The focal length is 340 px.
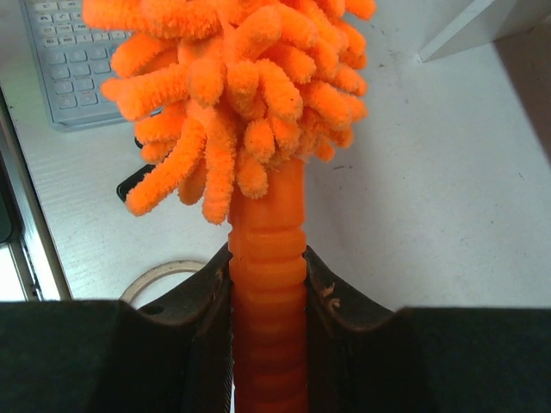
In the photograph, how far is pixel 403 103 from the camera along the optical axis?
1.009 feet

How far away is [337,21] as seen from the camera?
0.103 metres

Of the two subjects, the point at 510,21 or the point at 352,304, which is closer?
the point at 352,304

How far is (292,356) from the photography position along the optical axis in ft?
0.349

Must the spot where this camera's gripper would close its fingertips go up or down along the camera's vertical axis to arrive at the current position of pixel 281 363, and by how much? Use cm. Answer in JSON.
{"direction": "down", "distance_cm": 3.0}

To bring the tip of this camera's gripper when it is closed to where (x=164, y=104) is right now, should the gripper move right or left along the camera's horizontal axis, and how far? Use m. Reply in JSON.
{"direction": "left", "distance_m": 0.027}

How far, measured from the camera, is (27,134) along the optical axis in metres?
0.229

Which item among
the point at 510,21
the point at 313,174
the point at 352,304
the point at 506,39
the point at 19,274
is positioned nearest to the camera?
the point at 352,304

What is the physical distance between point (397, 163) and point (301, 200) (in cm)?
21.4

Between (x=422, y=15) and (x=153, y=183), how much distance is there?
35.2cm

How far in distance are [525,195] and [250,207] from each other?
333 millimetres

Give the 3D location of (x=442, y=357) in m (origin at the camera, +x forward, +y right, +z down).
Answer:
(0.031, 0.016, 0.014)

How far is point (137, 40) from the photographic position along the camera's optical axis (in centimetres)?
9.0

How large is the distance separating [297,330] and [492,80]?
13.96 inches

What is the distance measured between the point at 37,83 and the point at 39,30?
0.111 ft

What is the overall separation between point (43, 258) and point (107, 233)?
0.041m

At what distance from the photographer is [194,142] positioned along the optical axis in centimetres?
9.0

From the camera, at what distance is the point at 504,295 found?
30.0 centimetres

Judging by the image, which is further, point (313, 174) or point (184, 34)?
point (313, 174)

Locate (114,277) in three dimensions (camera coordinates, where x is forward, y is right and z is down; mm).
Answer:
(227, -107, 45)

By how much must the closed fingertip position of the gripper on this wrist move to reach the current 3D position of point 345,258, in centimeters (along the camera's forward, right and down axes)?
(12.0, 5.8, 2.1)

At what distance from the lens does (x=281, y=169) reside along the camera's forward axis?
10.2 centimetres

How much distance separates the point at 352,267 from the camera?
0.269m

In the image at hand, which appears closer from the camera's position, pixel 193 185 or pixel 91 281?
pixel 193 185

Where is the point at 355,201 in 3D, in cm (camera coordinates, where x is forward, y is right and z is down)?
(28.0, 6.7, -0.7)

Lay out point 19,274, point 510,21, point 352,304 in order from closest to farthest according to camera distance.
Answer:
point 352,304, point 19,274, point 510,21

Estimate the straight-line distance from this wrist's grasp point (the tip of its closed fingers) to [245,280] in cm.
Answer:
4.5
